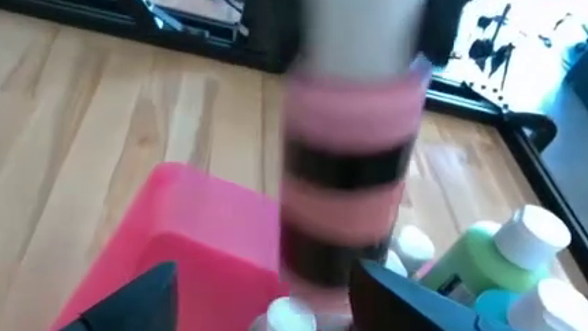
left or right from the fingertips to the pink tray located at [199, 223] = left
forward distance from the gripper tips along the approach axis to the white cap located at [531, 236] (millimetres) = 106
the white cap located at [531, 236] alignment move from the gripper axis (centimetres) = right by 13.9, down by 3.6
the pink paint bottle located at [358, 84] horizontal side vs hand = right
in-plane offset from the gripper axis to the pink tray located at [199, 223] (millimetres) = left by 38, down by 85
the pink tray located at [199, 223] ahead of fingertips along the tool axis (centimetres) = 24.3
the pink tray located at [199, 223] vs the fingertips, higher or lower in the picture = higher
